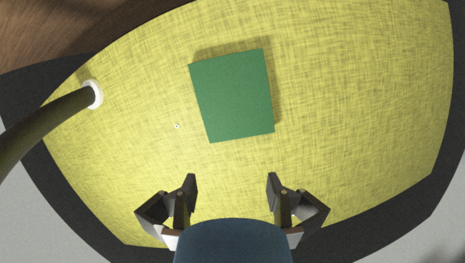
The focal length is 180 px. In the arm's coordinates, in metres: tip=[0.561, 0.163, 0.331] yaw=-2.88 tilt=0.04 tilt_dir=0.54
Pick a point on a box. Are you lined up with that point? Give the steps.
Box: pixel (233, 95)
Going straight down, the gripper lands at: (234, 102)
Offset right in the picture ≈ -0.003 m
Offset up in the picture ≈ 0.016 m
Picture right, in the arm's axes = (cos(yaw), sin(yaw)) = (cos(-2.88), sin(-2.88)) = (-0.966, -0.259)
Picture up, in the arm's axes = (-sin(yaw), cos(yaw)) = (0.259, -0.966)
Move = offset right × picture right + offset up × picture up = -0.003 × (-0.966, -0.259) + 0.016 × (0.259, -0.966) = (0.007, -0.015) m
New position = tip + move = (0.561, 0.163) + (0.007, -0.015) = (0.568, 0.148) m
Distance to move = √(0.007² + (-0.015)²) = 0.017 m
Lined up (within 0.02 m)? 0.017 < 0.02, so yes
